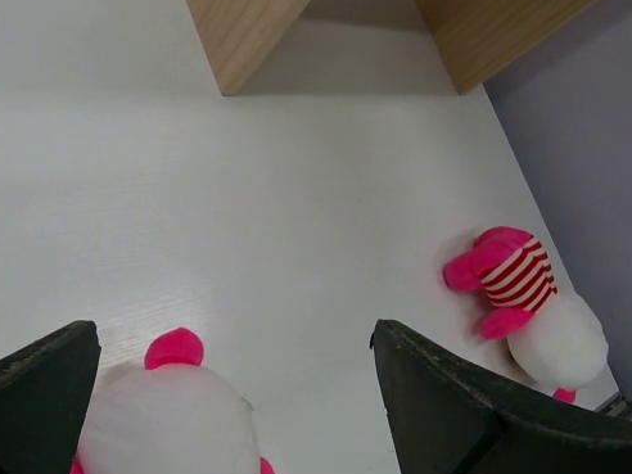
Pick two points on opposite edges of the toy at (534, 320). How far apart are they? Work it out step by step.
Actual size ≈ 17.7 cm
Edge pixels: (475, 242), (583, 384)
Size in the image = √((583 − 475)² + (384 − 242)²) = 178 px
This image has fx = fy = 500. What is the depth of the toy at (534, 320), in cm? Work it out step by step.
Distance from the camera = focal length × actual size / size in the image = 500 × 17.7 / 178 = 49.7 cm
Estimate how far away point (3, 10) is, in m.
0.375
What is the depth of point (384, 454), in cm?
42.9
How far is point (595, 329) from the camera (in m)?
0.513
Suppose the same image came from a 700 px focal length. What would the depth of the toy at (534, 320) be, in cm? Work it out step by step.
Distance from the camera = focal length × actual size / size in the image = 700 × 17.7 / 178 = 69.6 cm
